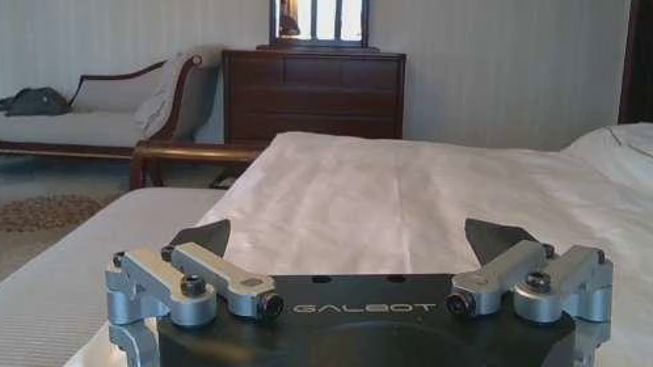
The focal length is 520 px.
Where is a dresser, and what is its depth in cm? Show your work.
Location: (335, 92)
Endpoints: (225, 96), (403, 92)
Size in pixels = √((403 - 225)² + (96 - 92)²) = 178 px
Physical size ≈ 113.0 cm
Distance = focal length · physical size / size in pixels = 520 · 113.0 / 178 = 330.1 cm
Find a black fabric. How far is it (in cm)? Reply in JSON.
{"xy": [34, 101], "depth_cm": 354.6}
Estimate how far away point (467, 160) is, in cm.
152.8
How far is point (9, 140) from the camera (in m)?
3.190
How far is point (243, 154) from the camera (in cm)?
183.4
